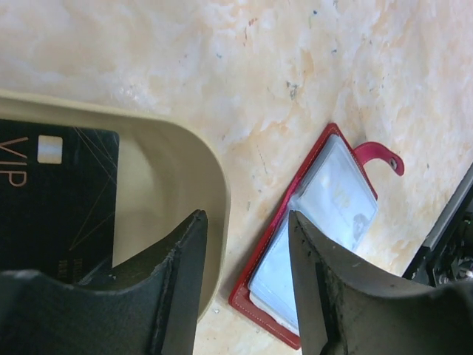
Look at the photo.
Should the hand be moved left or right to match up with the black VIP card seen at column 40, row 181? left
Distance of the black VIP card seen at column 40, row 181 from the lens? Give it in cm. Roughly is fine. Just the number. 13
